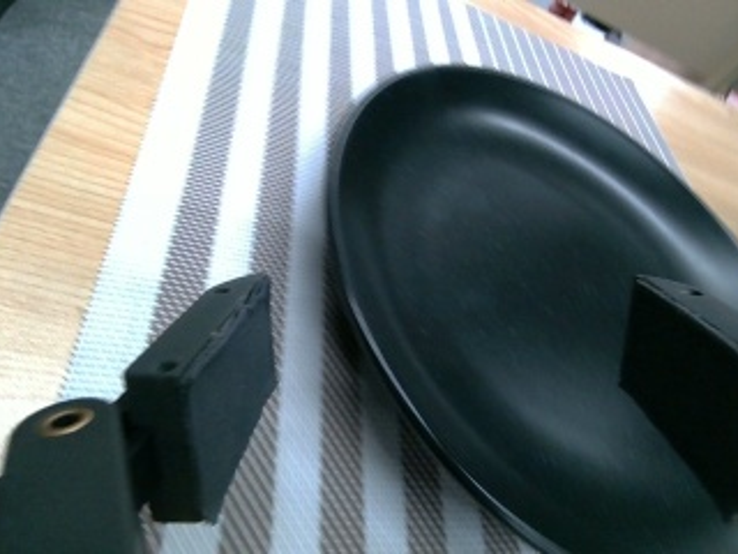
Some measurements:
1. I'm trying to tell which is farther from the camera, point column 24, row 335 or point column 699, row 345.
point column 24, row 335
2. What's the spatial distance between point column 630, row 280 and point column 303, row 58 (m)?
0.172 meters
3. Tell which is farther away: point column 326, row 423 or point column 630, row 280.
point column 630, row 280
